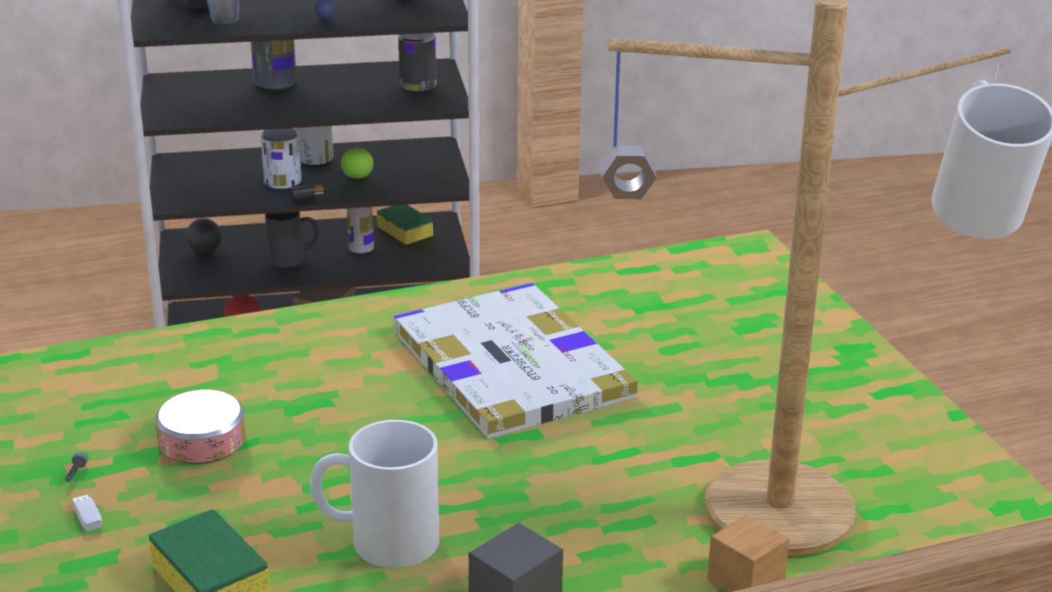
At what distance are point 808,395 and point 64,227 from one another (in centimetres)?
266.9

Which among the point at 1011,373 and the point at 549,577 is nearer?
the point at 549,577

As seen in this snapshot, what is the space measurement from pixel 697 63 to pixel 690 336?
2.441m

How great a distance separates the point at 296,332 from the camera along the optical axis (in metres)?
1.806

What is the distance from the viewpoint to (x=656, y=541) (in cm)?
148.8

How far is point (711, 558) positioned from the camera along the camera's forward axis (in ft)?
4.682

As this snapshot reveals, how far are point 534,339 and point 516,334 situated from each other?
2.2cm

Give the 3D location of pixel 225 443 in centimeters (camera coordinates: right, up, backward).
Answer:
(-28.8, -14.1, -158.3)

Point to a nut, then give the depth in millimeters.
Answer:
(630, 186), 1350 millimeters

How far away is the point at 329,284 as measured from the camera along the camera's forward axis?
333.4 centimetres

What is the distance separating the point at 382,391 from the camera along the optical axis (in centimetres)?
170.4

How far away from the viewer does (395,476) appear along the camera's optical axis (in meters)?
1.405

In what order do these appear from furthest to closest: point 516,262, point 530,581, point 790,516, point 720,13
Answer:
point 720,13
point 516,262
point 790,516
point 530,581

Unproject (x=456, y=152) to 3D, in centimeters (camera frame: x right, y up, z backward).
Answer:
(-14.6, 30.2, -347.2)

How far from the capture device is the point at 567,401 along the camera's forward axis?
165.5 cm

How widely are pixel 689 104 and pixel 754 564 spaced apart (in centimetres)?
291.0

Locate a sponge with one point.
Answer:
(207, 557)

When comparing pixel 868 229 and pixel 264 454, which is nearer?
pixel 264 454

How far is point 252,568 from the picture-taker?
1.393m
